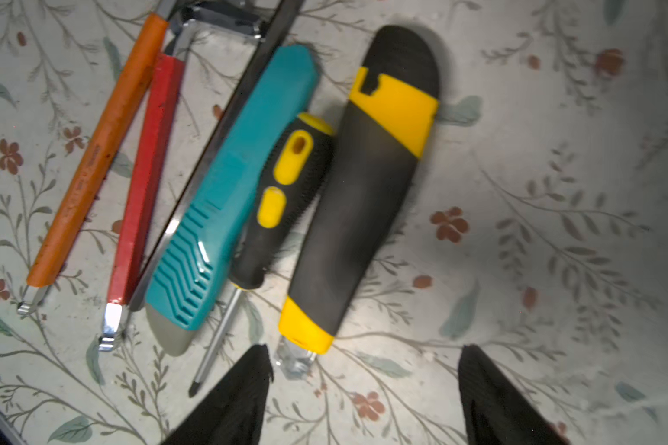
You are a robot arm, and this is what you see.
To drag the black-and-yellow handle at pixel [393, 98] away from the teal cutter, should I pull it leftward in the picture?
no
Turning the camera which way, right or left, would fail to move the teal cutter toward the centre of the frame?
right
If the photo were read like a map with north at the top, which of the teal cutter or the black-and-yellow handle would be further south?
the teal cutter
